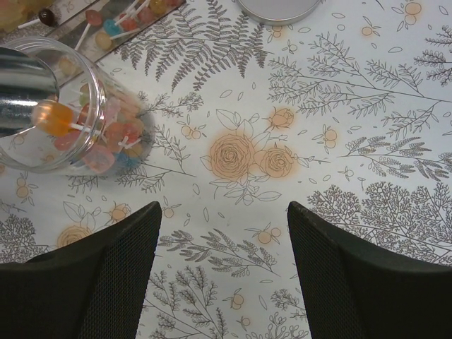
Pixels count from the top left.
**Question:** Figure out the distance from the fingertips to the polished metal scoop. Answer in centimeters.
**Answer:** about 13.5 cm

**Question:** Tool tip moves 10 cm along its heading. Still short of the jar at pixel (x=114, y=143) afterwards?
**Answer:** no

**Question:** Does the end effector need a leftward or rightward shift to align with the jar?
**Answer:** left

